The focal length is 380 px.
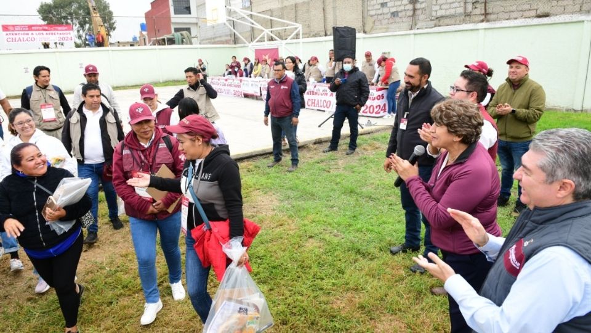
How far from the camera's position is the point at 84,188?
3.04 meters

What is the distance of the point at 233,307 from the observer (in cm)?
236

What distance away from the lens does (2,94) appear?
5.80 meters

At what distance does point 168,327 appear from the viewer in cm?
331

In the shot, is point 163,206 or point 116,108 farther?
point 116,108

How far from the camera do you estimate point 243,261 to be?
2.46 meters

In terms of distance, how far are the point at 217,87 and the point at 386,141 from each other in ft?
45.5

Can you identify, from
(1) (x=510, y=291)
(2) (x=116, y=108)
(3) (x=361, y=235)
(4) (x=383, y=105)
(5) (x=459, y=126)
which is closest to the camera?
(1) (x=510, y=291)

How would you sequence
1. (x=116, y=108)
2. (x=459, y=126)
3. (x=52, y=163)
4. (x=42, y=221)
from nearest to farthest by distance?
(x=459, y=126) → (x=42, y=221) → (x=52, y=163) → (x=116, y=108)

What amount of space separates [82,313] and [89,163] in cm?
190

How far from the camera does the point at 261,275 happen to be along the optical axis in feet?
12.9

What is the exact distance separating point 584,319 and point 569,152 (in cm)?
57

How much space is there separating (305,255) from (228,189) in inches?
76.5

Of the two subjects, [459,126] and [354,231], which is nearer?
[459,126]

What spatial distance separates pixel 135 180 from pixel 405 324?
2.44 metres

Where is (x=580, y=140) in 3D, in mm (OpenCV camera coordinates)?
(1041, -93, 1392)

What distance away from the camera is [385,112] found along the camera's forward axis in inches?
489

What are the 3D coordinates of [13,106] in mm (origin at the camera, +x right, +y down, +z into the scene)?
(-13894, -2955, 18781)

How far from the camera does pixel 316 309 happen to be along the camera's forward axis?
133 inches

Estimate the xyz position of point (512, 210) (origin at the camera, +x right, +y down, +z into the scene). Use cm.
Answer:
(294, 60, 517)

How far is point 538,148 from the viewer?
1.44 m

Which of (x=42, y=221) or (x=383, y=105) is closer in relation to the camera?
(x=42, y=221)

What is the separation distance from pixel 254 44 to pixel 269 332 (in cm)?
2259
